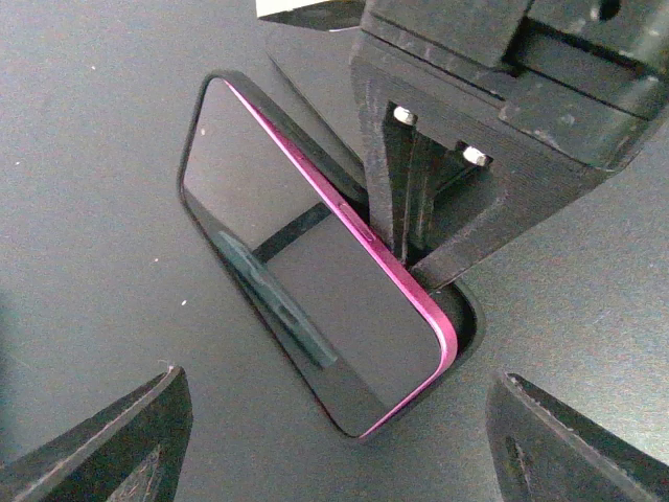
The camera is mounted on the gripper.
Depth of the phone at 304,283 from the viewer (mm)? 156 mm
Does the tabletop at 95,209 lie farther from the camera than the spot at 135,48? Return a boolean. false
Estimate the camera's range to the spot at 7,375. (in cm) 21.9 cm
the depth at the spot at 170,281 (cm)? 20.9 cm
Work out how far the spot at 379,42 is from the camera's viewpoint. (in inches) 3.7 in
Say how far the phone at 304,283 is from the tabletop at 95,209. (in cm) 16.2 cm
